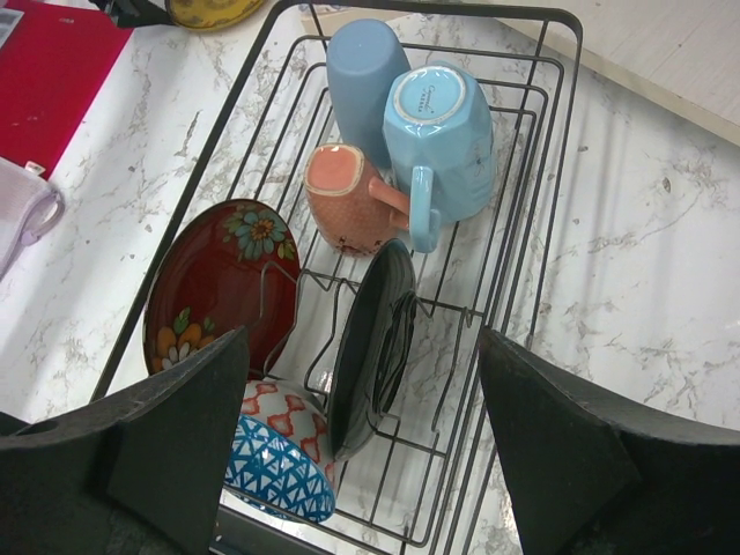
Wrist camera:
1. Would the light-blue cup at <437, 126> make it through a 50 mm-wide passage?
No
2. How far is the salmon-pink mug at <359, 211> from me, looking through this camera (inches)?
Approximately 12.9 in
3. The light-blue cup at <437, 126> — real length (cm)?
Approximately 12.1 cm
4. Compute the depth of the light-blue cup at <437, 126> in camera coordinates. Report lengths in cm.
Approximately 28.6 cm
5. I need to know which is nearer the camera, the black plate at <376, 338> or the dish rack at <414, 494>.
The black plate
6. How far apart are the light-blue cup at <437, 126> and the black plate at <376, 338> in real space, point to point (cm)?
Approximately 13.9 cm
